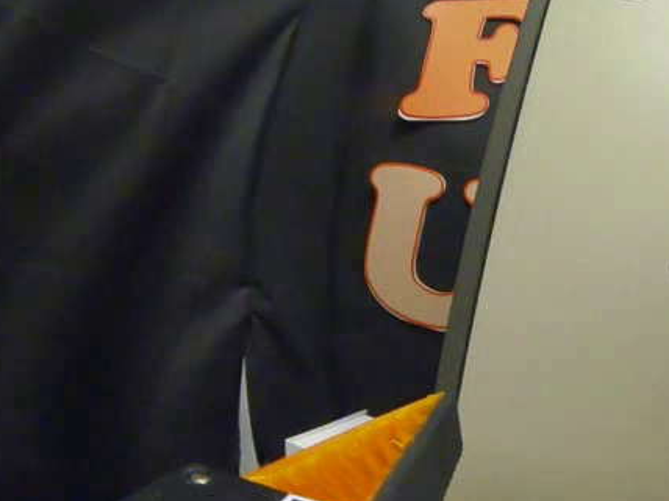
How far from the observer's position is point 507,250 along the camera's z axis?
33.7 centimetres

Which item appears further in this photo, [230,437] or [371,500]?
[230,437]

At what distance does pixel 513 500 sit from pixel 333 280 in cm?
73.9

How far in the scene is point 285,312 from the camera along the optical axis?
3.435 ft

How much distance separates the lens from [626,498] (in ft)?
0.94

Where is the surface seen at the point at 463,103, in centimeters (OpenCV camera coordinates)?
(23.5, -31.4, 88.4)

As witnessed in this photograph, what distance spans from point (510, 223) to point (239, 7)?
0.85 m

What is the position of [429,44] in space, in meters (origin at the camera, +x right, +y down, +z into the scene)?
(0.170, -0.475, 0.937)

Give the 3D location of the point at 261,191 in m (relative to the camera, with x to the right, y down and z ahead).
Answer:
(-0.155, -0.128, 1.042)

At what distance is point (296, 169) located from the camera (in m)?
1.04

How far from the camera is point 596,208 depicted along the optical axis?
0.30m

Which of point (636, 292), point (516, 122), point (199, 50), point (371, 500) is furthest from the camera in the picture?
point (199, 50)

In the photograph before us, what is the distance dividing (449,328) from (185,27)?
2.568ft

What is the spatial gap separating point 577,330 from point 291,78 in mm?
915

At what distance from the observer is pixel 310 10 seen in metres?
1.07

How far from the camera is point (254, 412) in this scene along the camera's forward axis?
41.56 inches

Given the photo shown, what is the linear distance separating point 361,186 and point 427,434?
2.921ft

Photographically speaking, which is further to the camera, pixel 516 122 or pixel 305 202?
pixel 305 202

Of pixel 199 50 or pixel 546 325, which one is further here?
pixel 199 50

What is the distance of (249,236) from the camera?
104.4cm

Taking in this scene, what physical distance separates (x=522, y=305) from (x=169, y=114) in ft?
2.46

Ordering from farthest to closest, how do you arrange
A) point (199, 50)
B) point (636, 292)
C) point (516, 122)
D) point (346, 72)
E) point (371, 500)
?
point (346, 72) → point (199, 50) → point (516, 122) → point (636, 292) → point (371, 500)

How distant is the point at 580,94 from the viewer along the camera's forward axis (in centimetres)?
31.1
